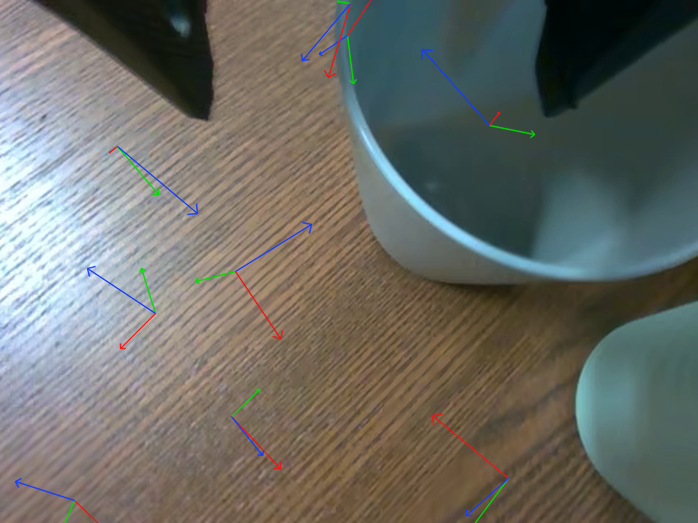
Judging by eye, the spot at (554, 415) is 14 centimetres from the camera.
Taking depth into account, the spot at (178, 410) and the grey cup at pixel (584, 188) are 13 centimetres apart.
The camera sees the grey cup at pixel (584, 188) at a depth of 12 centimetres.
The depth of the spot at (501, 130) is 14 centimetres.
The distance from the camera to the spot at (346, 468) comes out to 14 centimetres.
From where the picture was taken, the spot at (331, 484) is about 14 centimetres away.
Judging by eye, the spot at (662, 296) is 15 centimetres from the camera.
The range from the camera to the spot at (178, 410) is 14 centimetres.
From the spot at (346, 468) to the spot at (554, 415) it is 7 centimetres.
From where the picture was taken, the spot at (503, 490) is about 14 centimetres away.
